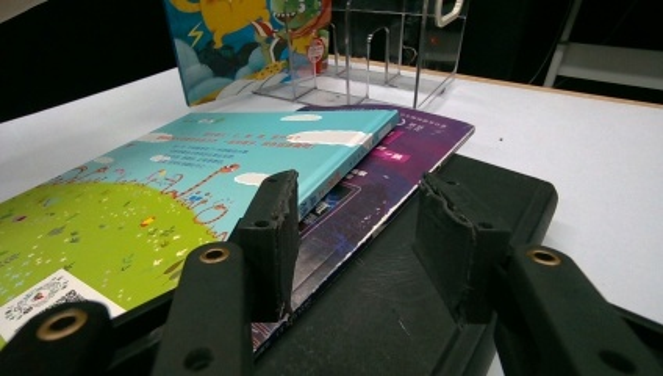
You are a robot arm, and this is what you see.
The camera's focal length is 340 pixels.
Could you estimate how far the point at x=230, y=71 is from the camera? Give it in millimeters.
About 411 mm.
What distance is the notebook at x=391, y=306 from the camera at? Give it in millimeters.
About 150 mm.
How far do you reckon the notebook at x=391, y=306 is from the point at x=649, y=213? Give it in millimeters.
About 225 mm.
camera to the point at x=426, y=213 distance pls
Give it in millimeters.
About 98 mm.
